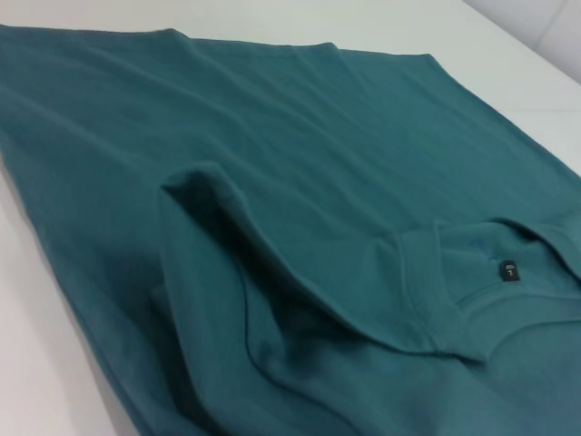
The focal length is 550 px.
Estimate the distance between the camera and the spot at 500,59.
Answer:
around 31.7 in
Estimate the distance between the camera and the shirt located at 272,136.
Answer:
around 16.3 in
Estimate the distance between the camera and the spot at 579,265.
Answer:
around 16.3 in
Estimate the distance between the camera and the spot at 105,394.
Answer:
around 8.8 in
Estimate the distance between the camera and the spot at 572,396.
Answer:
around 12.6 in
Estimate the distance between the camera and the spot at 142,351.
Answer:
around 9.6 in
